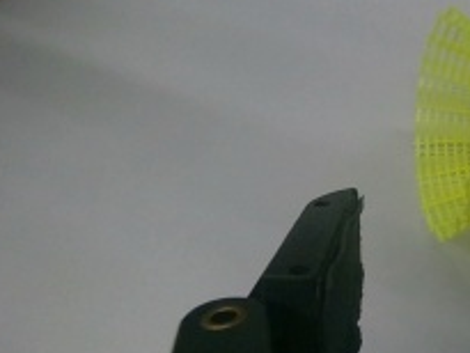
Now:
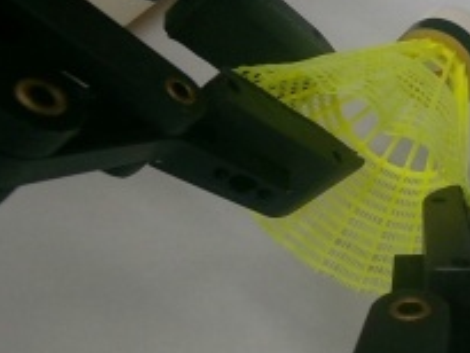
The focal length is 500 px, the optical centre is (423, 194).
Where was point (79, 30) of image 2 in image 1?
on the gripper
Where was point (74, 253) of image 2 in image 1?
out of view
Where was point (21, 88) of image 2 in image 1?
on the gripper
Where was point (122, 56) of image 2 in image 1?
on the gripper
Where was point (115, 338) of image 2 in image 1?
out of view
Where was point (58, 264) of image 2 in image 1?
out of view
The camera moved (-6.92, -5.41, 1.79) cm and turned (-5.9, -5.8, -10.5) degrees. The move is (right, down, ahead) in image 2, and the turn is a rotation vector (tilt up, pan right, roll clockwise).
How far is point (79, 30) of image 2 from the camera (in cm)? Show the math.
Match in image 1: it moves with the camera, so can't triangulate
Depth by eye ≈ 7.3 cm
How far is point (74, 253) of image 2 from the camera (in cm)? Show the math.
Match in image 1: out of view, so can't triangulate
Depth by eye ≈ 17.8 cm
